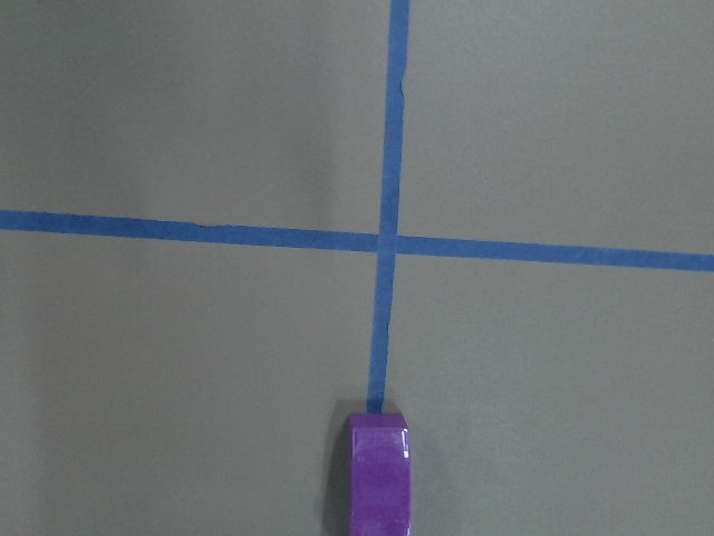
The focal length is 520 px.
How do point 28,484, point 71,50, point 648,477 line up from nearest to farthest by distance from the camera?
point 71,50 < point 28,484 < point 648,477

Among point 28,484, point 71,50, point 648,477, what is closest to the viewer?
point 71,50

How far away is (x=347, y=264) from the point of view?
11.14 inches

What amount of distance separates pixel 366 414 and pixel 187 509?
11.5 centimetres

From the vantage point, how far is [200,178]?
270mm

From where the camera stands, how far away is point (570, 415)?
1.008 feet

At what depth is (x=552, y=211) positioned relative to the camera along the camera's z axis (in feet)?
0.950

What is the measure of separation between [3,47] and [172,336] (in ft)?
0.541

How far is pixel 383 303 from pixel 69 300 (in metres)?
0.166

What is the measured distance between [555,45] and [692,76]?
8.2cm

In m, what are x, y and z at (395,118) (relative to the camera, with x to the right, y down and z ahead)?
(0.020, -0.080, 0.275)

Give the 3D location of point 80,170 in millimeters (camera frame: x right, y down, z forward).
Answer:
(-141, -51, 264)

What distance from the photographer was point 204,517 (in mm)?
294

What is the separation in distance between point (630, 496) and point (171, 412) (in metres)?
0.279

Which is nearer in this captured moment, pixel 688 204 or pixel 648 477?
pixel 688 204

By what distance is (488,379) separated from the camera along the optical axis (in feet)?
0.982

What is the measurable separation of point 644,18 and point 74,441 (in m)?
0.385

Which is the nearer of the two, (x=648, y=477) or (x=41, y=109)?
(x=41, y=109)

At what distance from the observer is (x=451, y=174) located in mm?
281

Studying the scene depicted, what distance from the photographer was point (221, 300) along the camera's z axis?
0.916 feet

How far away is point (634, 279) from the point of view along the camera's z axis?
0.299 metres

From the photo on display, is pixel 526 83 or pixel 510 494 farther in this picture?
pixel 510 494

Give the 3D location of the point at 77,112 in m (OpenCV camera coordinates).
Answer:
(-0.141, -0.080, 0.260)
